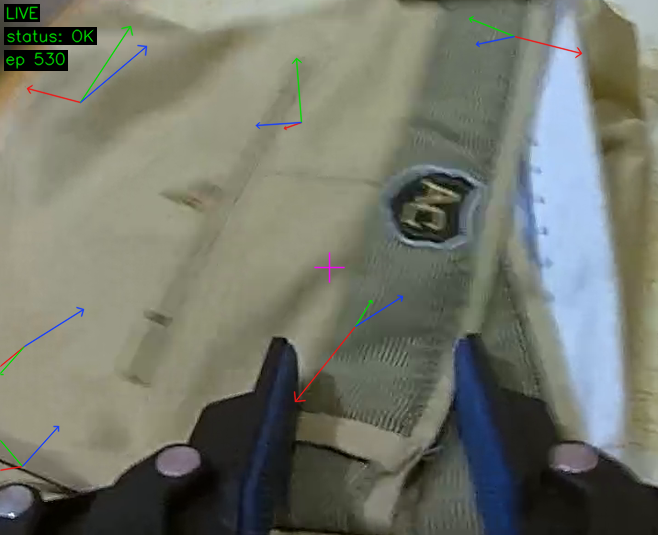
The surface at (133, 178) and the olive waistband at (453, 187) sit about 12.6 cm from each other.
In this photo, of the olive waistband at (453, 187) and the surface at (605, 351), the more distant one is the olive waistband at (453, 187).
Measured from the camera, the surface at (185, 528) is 7.0 cm away.
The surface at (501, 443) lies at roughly 8.1 cm from the camera.
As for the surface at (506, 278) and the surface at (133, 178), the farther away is the surface at (133, 178).
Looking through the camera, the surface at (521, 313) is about 11.1 cm away.
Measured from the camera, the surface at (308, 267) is 13.5 cm away.
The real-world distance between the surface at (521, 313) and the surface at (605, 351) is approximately 1.9 cm.
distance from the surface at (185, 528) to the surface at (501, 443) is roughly 4.8 cm
